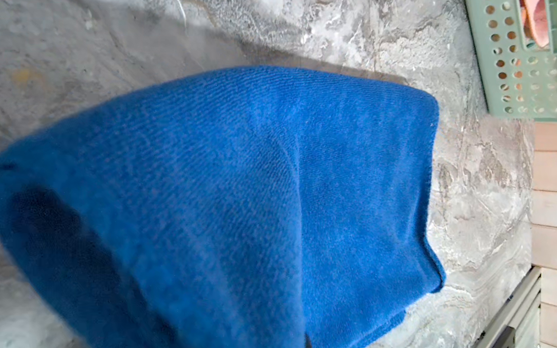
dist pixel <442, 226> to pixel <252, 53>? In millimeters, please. around 272 mm
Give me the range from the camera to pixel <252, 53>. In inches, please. around 6.8 in
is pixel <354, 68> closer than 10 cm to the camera nope
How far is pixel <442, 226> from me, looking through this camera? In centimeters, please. around 34.9 cm
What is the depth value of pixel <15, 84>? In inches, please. around 4.4 in
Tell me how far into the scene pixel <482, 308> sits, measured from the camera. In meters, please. around 0.449 m
